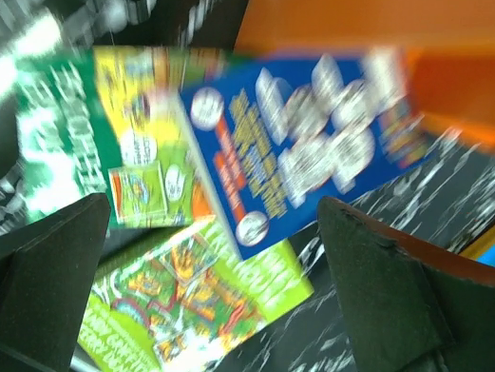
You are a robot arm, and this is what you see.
Moving the green book located at [174, 303] over to the blue book located at [288, 131] requires a horizontal shift in the frame to the right.
Sliding the green book located at [174, 303] over to the blue book located at [288, 131] would move it in the image in this vertical direction: up.
